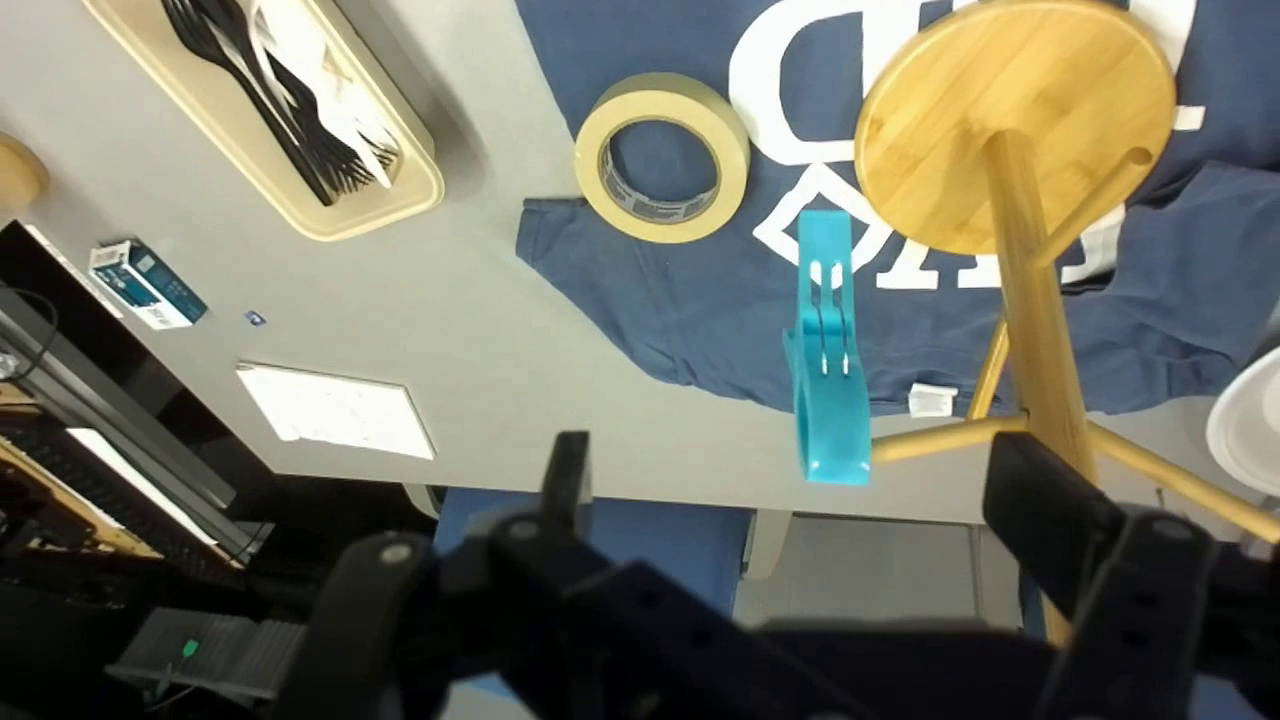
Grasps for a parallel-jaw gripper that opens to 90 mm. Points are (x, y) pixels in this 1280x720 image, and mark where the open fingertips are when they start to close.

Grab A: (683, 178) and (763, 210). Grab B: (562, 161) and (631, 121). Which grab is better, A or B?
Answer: A

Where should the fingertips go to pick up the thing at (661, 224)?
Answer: [[566, 123], [625, 148]]

